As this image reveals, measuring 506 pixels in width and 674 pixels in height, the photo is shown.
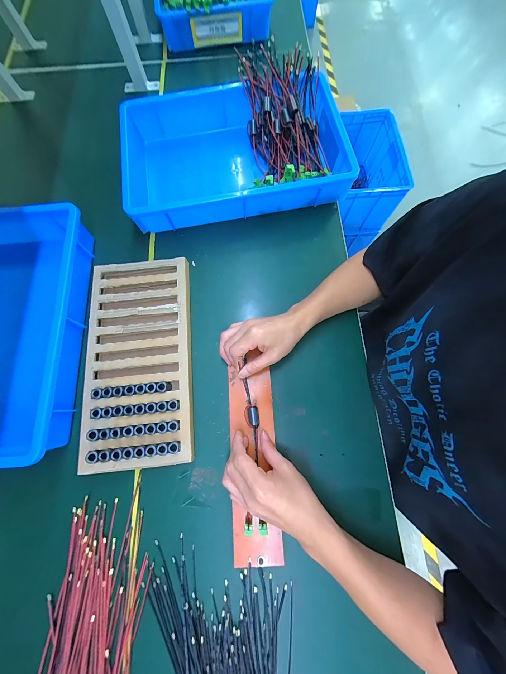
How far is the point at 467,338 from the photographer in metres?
0.225

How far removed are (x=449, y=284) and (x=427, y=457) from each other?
0.192 metres

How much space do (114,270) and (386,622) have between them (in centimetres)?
63.7

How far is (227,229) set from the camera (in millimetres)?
497

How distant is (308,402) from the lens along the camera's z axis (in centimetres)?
41.2

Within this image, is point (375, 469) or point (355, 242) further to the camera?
point (355, 242)

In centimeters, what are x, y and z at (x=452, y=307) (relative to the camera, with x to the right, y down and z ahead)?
(20.5, -3.0, 24.8)

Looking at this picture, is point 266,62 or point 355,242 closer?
point 266,62

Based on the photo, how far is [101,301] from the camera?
437mm

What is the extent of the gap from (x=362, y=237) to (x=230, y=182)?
751 mm

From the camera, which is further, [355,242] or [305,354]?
[355,242]

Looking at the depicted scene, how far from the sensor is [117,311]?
0.434 meters

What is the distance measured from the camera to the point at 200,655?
319 mm

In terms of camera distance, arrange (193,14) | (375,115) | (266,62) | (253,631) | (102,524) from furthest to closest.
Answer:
(375,115) > (193,14) > (266,62) > (102,524) > (253,631)

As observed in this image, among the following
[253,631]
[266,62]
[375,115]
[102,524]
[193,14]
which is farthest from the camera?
[375,115]

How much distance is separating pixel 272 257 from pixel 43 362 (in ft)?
1.512

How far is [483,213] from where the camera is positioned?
0.231 m

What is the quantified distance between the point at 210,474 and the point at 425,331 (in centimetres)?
36.4

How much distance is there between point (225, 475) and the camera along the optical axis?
1.112ft

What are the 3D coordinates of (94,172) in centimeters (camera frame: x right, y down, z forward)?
(-36.2, -37.6, 55.1)

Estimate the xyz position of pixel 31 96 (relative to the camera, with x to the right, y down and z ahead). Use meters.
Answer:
(-0.531, -0.577, 0.580)

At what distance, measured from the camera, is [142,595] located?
34.1 centimetres

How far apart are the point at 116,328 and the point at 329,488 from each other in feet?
1.440
